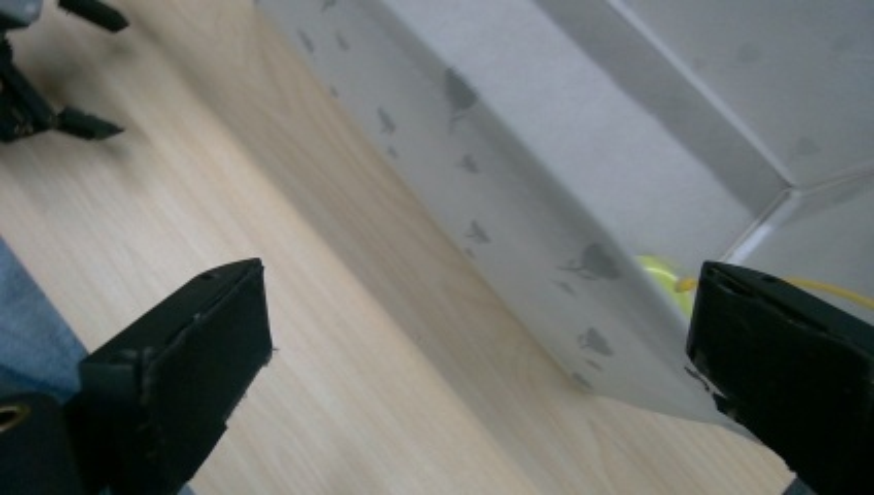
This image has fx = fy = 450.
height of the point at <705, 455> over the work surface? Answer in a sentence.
Its height is 0.000 meters.

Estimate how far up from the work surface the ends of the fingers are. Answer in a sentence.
The drop is 0.255 meters.

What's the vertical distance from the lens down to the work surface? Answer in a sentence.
The camera is at 0.366 meters.

